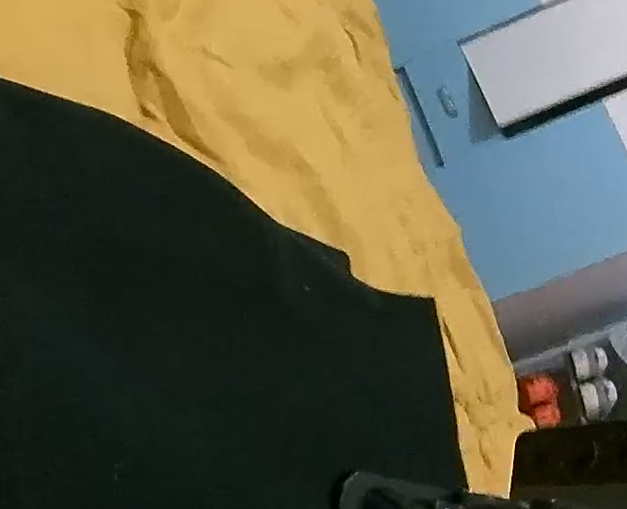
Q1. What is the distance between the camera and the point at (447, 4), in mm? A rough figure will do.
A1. 2035

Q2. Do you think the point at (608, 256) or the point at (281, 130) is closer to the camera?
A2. point at (281, 130)

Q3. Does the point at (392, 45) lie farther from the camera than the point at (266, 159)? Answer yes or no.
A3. Yes.

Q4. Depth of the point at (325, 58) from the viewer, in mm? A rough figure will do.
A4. 455

